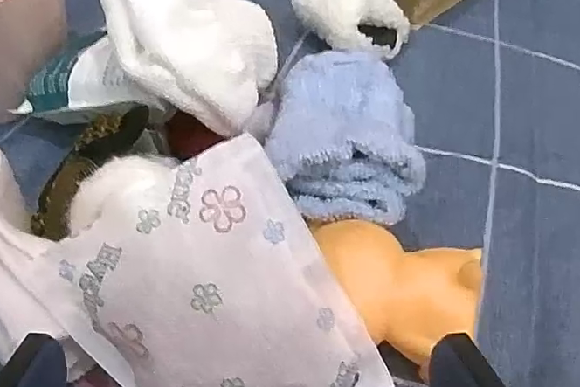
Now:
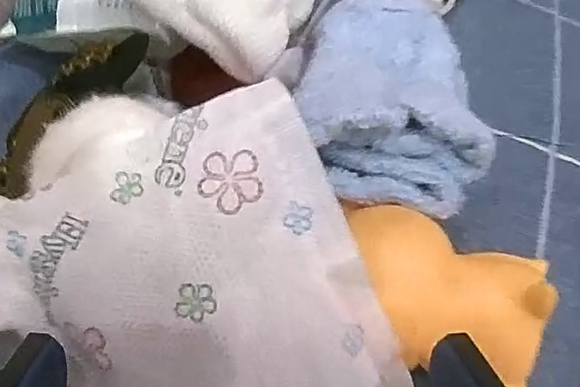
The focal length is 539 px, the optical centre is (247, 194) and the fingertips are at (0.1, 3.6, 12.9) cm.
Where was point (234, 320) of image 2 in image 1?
[235, 310]
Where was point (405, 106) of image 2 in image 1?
[350, 142]
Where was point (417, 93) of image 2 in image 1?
[363, 130]
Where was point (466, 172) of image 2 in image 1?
[404, 187]
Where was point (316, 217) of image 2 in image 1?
[287, 231]
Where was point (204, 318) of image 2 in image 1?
[213, 309]
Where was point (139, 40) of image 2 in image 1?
[140, 111]
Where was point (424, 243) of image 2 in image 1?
[377, 245]
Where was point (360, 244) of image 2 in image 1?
[322, 248]
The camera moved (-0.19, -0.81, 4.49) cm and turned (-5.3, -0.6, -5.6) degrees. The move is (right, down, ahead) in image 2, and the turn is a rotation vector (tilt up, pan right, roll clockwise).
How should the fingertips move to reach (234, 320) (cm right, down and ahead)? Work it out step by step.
Match in image 1: (235, 310)
Lens distortion: small
With the camera's turn undone = (235, 310) rotated by (5.3, 0.6, 5.6) degrees = (232, 257)
Shift in y = 257 − 320 = -63 px
Pixels from centre = 257 − 194 = 63 px
Depth = (focal length × move down − pixels from centre × move ahead) ÷ shift = (539 × (-0.81) − 63 × 4.49) ÷ (-63) = (-436.59 − 282.87) ÷ (-63) = -719.46 ÷ (-63) = 11.4 cm
Right of the camera = (x − centre x) × depth ÷ focal length = (234 − 247) × 11.4 ÷ 539 = -0.3 cm
Down from the camera = (y − centre y) × depth ÷ focal length = (320 − 194) × 11.4 ÷ 539 = 2.7 cm
Offset = (right, down, depth) − fingertips = (-0.3, 2.7, 11.4) − (0.1, 3.6, 12.9) = (-0.4, -0.9, -1.5) cm
Would the fingertips close on that exact spot? maybe
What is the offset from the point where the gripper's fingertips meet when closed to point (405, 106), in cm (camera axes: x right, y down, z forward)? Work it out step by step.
Match in image 1: (350, 142)
Lens distortion: too large to triangulate
Depth by eye ≈ 13.9 cm
Right of the camera ≈ 4.2 cm
Down from the camera ≈ -2.4 cm
Offset = (right, down, depth) − fingertips = (4.2, -2.4, 13.9) − (0.1, 3.6, 12.9) = (4.1, -6.0, 1.0) cm
Would the fingertips close on that exact spot? no
